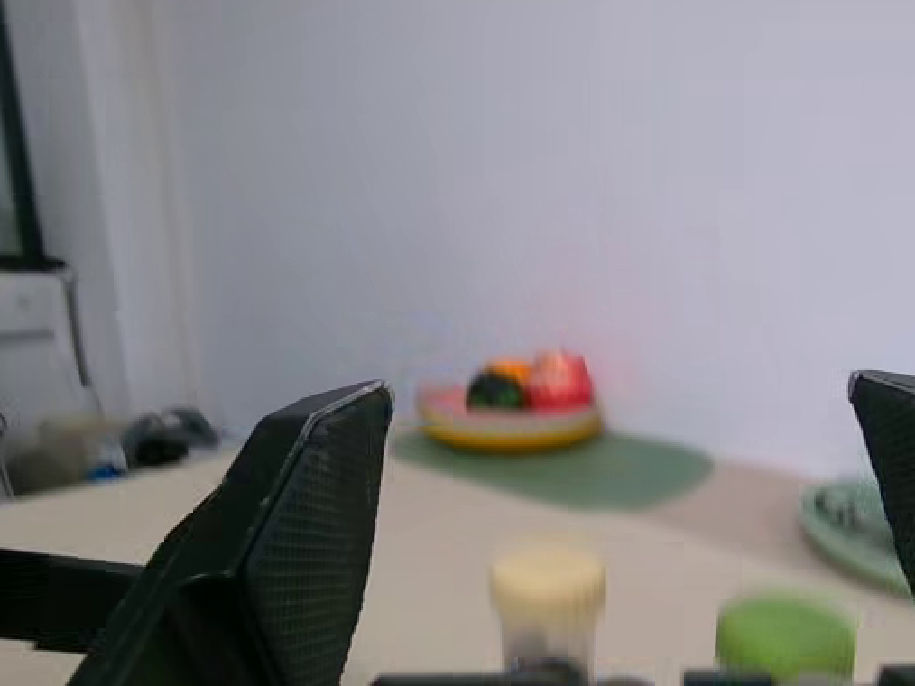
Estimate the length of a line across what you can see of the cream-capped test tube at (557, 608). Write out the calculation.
Real size: about 3.1 cm
Edges: (492, 603), (602, 613)
Apparent size = sqrt((602 - 492)^2 + (613 - 603)^2) = 110 px
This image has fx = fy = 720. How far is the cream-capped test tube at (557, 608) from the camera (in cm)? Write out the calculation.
Distance from the camera = focal length * real size / apparent size = 720 * 3.1 / 110 = 20.3 cm
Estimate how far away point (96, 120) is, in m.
1.159
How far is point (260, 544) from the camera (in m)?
0.064
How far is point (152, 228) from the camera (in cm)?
124.5
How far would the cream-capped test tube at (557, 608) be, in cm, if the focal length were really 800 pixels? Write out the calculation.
Distance from the camera = focal length * real size / apparent size = 800 * 3.1 / 110 = 22.5 cm
